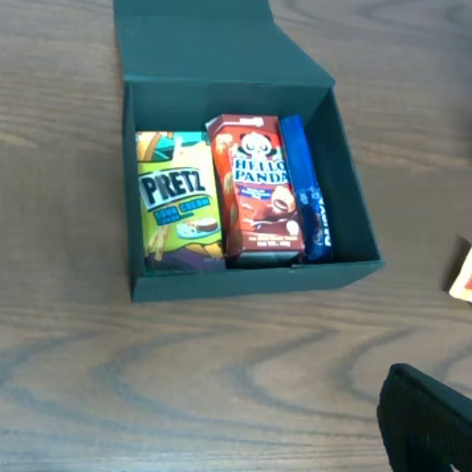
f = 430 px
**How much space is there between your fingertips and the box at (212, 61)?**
about 0.383 meters

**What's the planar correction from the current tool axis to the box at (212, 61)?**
right 0.032 meters, then up 0.039 meters

